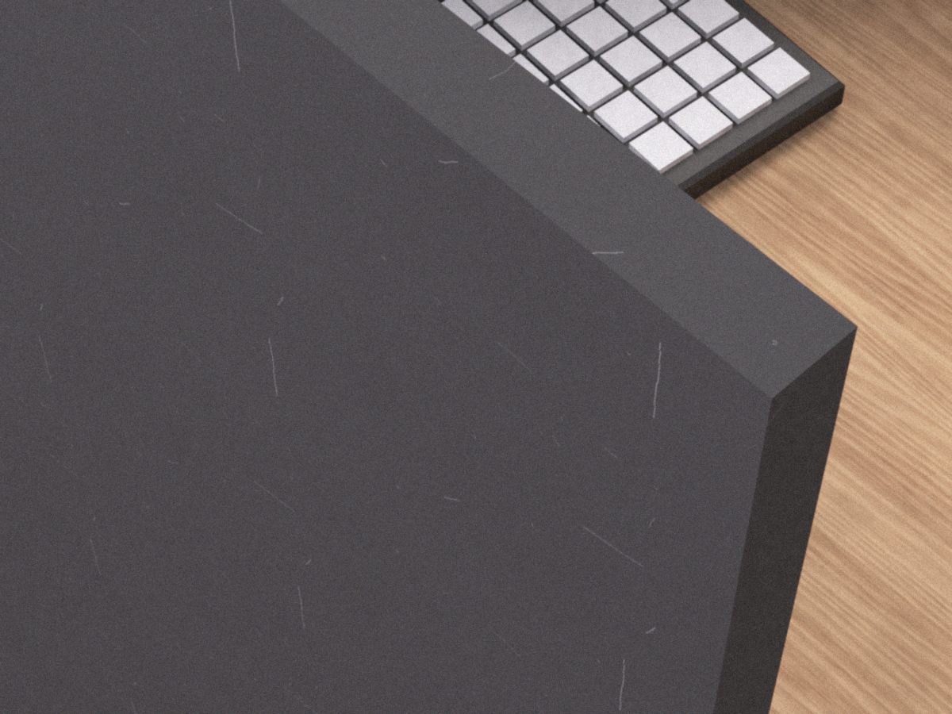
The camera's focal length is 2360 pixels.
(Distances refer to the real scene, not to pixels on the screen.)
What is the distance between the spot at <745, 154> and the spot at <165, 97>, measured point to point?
approx. 400 millimeters
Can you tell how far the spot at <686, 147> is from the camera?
approx. 835 millimeters
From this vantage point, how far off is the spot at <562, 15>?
approx. 872 millimeters
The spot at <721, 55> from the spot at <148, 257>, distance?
approx. 371 millimeters
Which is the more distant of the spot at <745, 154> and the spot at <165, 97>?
the spot at <745, 154>
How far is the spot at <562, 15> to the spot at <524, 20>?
approx. 14 millimeters
